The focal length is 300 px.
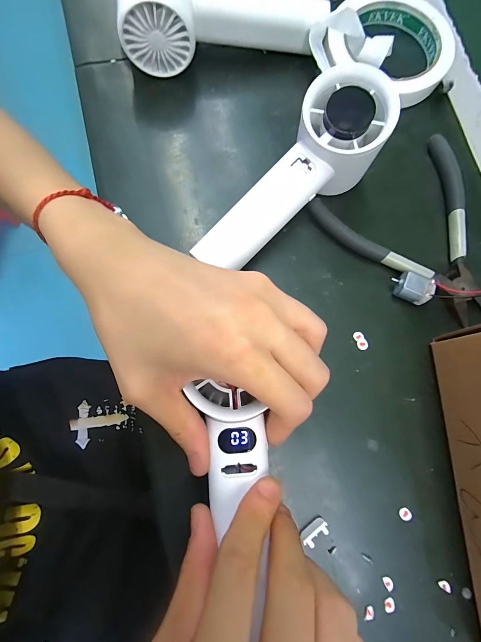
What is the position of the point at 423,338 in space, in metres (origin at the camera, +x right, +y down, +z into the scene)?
(0.135, 0.014, 0.229)

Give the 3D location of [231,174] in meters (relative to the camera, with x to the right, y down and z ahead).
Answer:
(-0.008, -0.117, 0.249)

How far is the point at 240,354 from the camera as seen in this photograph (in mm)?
133

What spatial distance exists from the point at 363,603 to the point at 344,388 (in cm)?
13.2

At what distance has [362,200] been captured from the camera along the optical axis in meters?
0.250

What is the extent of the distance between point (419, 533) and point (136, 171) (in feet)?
1.078

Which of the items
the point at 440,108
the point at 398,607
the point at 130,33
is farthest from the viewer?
the point at 440,108

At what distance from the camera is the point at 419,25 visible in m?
0.282

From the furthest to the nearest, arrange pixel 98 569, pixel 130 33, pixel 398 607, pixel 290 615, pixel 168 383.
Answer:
1. pixel 98 569
2. pixel 130 33
3. pixel 398 607
4. pixel 168 383
5. pixel 290 615

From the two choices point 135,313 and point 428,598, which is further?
point 428,598

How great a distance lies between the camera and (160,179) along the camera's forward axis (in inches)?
9.55

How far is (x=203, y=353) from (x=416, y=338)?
175mm

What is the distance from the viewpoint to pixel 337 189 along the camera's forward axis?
243 mm

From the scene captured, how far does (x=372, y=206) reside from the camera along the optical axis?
9.89 inches

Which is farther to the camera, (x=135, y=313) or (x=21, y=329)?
(x=21, y=329)

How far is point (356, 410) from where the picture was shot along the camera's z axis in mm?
214

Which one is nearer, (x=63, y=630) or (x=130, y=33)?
(x=130, y=33)

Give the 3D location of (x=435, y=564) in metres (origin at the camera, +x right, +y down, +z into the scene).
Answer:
(0.125, 0.157, 0.193)

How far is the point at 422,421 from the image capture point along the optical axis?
21.3cm

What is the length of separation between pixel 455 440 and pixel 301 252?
6.47 inches

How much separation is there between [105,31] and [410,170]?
0.905ft

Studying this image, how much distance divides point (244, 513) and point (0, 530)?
11.15 inches

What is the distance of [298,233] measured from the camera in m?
0.240
